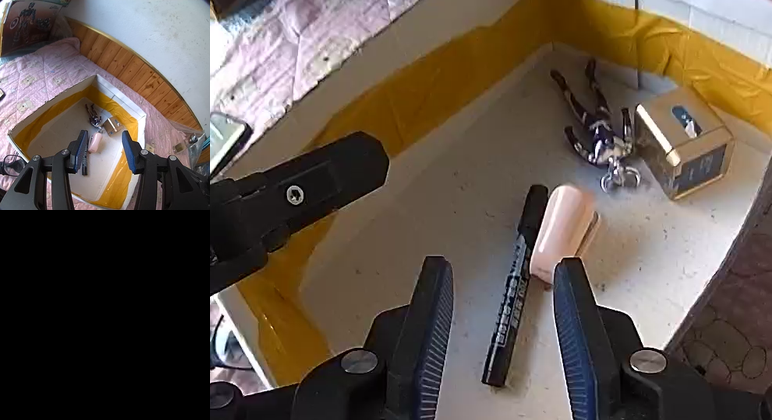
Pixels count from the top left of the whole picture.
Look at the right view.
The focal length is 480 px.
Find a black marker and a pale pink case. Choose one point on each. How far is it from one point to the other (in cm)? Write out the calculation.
Black marker: at (513, 293), depth ≈ 27.6 cm
Pale pink case: at (564, 231), depth ≈ 26.8 cm
Gap across the image ≈ 4.8 cm
Depth gap = 27.6 - 26.8 = 0.8 cm
Straight-line distance = sqrt(gap across the image^2 + depth gap^2) = sqrt(4.8^2 + 0.8^2) = 4.9 cm
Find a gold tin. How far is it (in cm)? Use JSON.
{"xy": [684, 141], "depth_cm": 27.5}
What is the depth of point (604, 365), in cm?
7.9
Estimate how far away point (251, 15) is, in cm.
61.5
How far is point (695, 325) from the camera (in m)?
0.251
